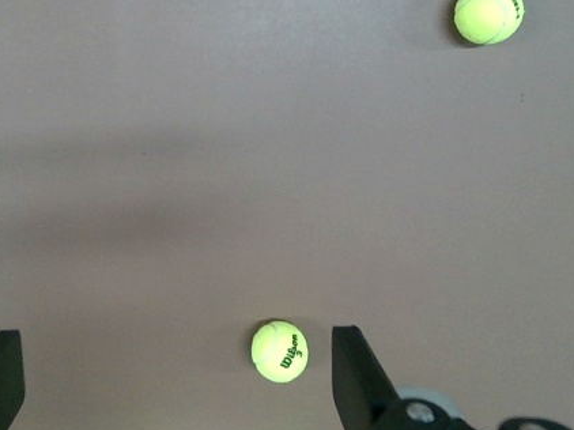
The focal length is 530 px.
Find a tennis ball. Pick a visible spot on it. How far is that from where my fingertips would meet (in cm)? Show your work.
Where the fingertips would meet: pixel (178, 335), depth ≈ 16.4 cm
Tennis ball: pixel (280, 349), depth ≈ 61.1 cm
Forward = object depth − fingertip depth = 61.1 − 16.4 = 44.7 cm
Right of the fingertips ≈ 9.0 cm
Down from the fingertips ≈ 17.9 cm
Distance = √(forward² + right² + down²) = √(44.7² + 9.0² + 17.9²) = 49.0 cm
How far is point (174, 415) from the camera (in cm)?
69.2
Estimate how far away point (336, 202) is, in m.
0.64
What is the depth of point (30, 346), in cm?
67.8
